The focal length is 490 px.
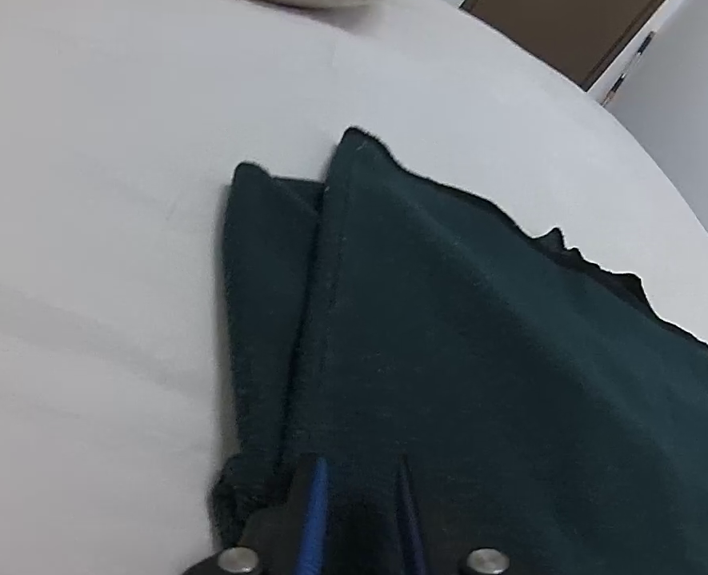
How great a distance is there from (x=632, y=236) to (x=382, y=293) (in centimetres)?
45.9

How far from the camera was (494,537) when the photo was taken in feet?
0.455

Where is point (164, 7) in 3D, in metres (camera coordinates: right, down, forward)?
(-0.155, -0.236, 0.339)

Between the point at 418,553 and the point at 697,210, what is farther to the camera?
the point at 697,210

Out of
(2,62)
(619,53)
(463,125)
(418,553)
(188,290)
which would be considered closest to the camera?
(418,553)

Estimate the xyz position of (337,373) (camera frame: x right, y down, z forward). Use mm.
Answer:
(-5, 28, 157)

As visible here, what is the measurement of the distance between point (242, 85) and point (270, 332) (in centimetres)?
20.3

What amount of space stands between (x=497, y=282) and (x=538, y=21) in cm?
284.0

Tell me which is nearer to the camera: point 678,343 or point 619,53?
point 678,343

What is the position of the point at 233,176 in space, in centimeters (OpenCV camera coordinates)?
(-5.2, -4.9, 20.7)

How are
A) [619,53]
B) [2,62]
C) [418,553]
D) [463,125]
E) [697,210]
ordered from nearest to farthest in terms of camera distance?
[418,553] → [2,62] → [463,125] → [697,210] → [619,53]

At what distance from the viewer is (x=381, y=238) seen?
0.213 metres

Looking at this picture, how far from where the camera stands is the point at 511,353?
0.200 metres

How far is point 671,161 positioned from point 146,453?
253.3 cm

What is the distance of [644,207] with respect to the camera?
0.650 metres

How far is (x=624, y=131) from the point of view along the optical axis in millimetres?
1135

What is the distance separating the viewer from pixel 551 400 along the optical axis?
7.59 inches

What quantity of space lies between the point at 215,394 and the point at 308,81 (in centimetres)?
27.0

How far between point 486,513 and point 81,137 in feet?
0.755

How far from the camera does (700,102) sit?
1835 mm

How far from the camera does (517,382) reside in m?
0.191

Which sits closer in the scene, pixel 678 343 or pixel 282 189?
pixel 282 189

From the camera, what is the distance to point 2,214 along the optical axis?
15.1cm
